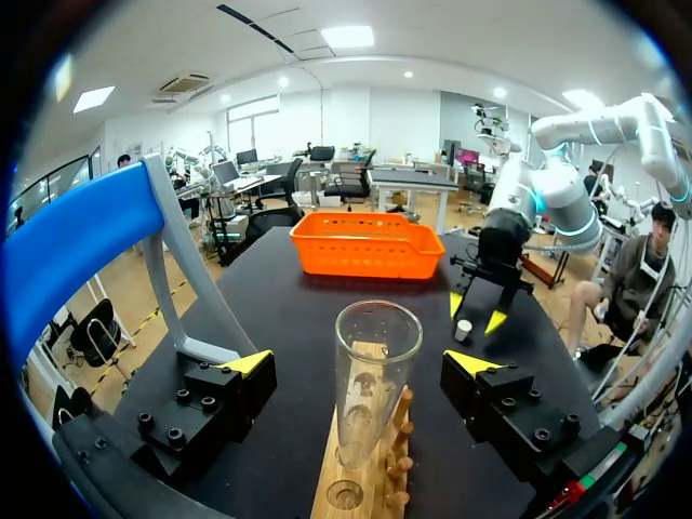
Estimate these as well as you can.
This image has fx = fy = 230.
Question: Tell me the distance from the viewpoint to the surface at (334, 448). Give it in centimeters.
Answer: It's roughly 17.3 cm from the lens.

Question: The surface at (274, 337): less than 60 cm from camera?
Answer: yes

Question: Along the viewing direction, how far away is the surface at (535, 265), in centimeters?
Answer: It's about 186.8 cm away.

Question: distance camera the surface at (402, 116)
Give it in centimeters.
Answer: Somewhere near 414.8 cm.

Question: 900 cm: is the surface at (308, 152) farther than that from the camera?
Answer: no

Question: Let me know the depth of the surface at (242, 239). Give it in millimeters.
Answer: 2330 mm or so.

